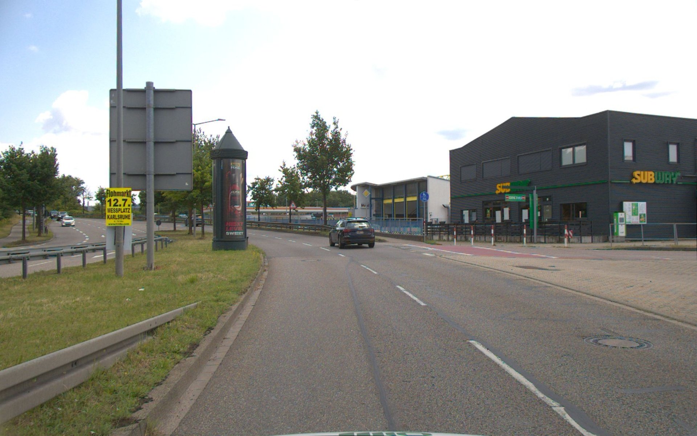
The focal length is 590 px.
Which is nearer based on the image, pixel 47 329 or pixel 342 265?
pixel 47 329

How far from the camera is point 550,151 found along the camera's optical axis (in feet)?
128

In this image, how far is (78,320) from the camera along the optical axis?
885 centimetres

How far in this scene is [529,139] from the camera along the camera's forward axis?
4094 centimetres

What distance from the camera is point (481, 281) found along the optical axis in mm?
14118

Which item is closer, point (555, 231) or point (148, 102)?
point (148, 102)

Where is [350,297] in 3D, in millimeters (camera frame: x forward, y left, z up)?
(11813, 83, -1601)

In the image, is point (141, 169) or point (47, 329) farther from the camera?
point (141, 169)

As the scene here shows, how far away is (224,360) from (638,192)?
34.1m

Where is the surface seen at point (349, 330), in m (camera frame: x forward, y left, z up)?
(8.28, 0.08, -1.56)

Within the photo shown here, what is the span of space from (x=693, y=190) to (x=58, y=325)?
38393 mm

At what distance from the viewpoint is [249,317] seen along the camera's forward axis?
955cm

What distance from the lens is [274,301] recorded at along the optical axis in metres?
11.5

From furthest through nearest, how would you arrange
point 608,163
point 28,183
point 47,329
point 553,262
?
1. point 28,183
2. point 608,163
3. point 553,262
4. point 47,329

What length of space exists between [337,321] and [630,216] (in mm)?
30492

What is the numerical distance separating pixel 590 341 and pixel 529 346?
92 cm

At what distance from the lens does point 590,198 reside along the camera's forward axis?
3524cm

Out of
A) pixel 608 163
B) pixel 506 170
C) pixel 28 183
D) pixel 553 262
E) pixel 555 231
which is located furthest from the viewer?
pixel 28 183

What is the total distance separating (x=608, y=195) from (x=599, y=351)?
99.5 feet

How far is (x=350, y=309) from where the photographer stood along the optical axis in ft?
33.7

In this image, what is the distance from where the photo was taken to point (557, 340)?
24.0 ft

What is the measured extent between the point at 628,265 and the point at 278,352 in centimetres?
1467

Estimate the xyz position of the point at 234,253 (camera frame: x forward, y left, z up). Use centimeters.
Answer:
(2565, 523, -164)
